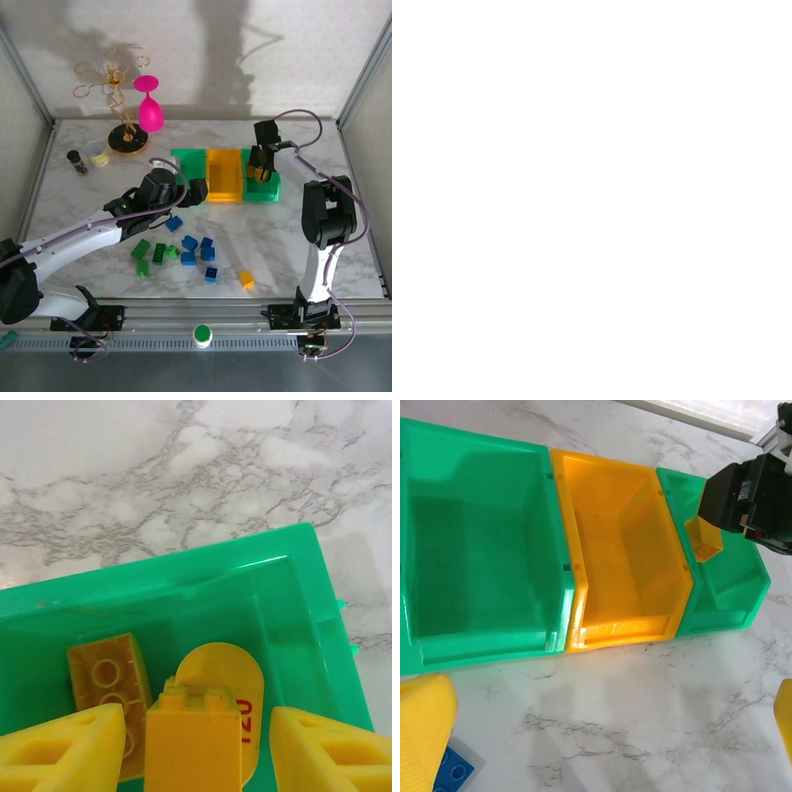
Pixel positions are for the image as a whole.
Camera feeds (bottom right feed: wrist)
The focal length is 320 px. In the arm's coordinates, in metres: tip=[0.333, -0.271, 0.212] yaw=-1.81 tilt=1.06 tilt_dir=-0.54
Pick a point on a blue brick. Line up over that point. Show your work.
Blue brick: pixel (456, 771)
Spot straight below the gripper: (498, 731)
Error right in the picture ≈ -0.026 m
Error up in the picture ≈ -0.028 m
Picture right, in the arm's axes = (cos(yaw), sin(yaw)) = (cos(-1.81), sin(-1.81)) = (-0.237, -0.972)
Picture up, in the arm's axes = (-sin(yaw), cos(yaw)) = (0.972, -0.237)
Move = error right · picture right + error up · picture up = -0.026 · (-0.237, -0.972) + (-0.028) · (0.972, -0.237) = (-0.021, 0.032) m
Target = tip + move = (0.333, -0.271) + (-0.021, 0.032) = (0.312, -0.239) m
Length of the move = √((-0.021)² + 0.032²) = 0.038 m
Lined up already (within 0.02 m)? 0.038 ≥ 0.02, so no
